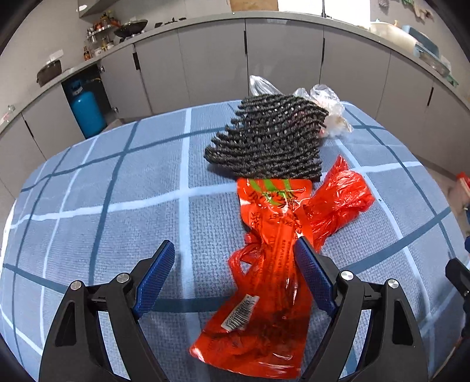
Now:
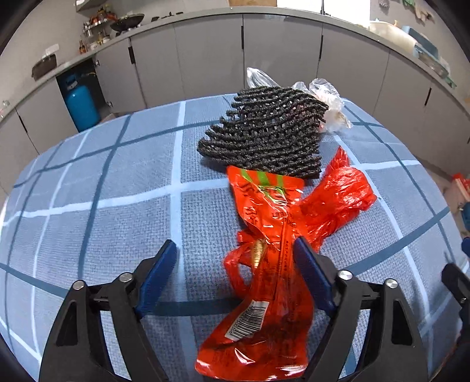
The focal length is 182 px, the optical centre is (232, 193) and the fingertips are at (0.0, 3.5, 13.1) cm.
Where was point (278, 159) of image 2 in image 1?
[280, 165]
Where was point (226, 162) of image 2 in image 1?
[232, 167]
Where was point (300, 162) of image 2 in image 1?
[301, 166]
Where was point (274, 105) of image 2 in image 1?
[276, 112]
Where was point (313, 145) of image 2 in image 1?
[314, 151]
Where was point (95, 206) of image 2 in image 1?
[105, 210]
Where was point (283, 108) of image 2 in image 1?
[285, 115]
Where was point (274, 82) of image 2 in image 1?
[276, 89]
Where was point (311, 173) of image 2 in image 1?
[312, 177]
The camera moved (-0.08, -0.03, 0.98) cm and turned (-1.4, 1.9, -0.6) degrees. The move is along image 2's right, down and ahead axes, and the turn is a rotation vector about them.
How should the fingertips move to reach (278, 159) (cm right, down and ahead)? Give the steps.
Match in image 1: (280, 165)
Lens distortion: small
With the camera's turn undone = (280, 165) rotated by (1.4, -1.9, 0.6) degrees = (274, 161)
Disparity in x = 274 − 278 = -4 px, too small to triangulate
Depth ≈ 15.3 cm
Right of the camera = (x − centre x) × depth ÷ focal length = (278 − 232) × 15.3 ÷ 182 = 3.9 cm
Down from the camera = (y − centre y) × depth ÷ focal length = (159 − 193) × 15.3 ÷ 182 = -2.9 cm
Offset = (right, down, depth) − fingertips = (3.9, -2.9, 15.3) − (0.0, 3.5, 13.1) = (3.9, -6.4, 2.2) cm
Between the fingers? no
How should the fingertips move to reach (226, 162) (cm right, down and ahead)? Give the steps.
Match in image 1: (232, 167)
Lens distortion: small
With the camera's turn undone = (232, 167) rotated by (1.4, -1.9, 0.6) degrees = (226, 162)
Disparity in x = 226 − 226 = 0 px, too small to triangulate
Depth ≈ 16.5 cm
Right of the camera = (x − centre x) × depth ÷ focal length = (226 − 232) × 16.5 ÷ 182 = -0.5 cm
Down from the camera = (y − centre y) × depth ÷ focal length = (162 − 193) × 16.5 ÷ 182 = -2.8 cm
Offset = (right, down, depth) − fingertips = (-0.5, -2.8, 16.5) − (0.0, 3.5, 13.1) = (-0.5, -6.3, 3.4) cm
Between the fingers? no
